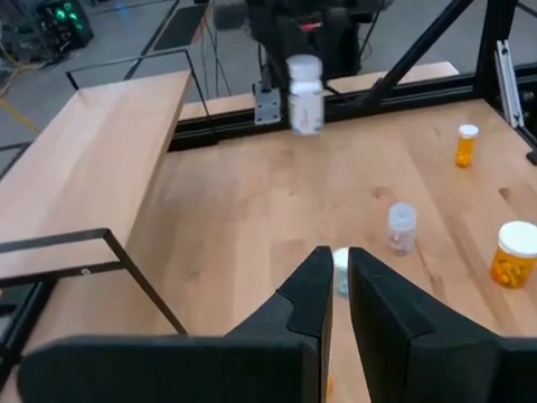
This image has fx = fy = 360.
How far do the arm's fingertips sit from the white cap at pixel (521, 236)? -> 333 mm
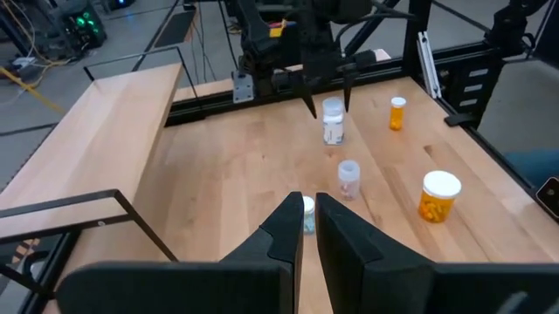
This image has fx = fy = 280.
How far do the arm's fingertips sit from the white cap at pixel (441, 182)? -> 330 mm
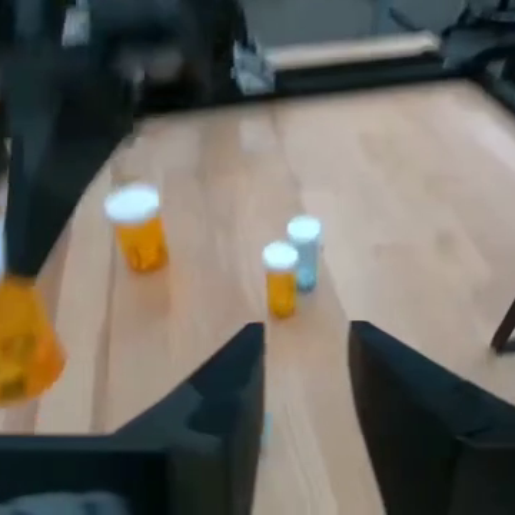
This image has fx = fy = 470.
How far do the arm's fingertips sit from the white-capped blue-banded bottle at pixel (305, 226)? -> 252 mm
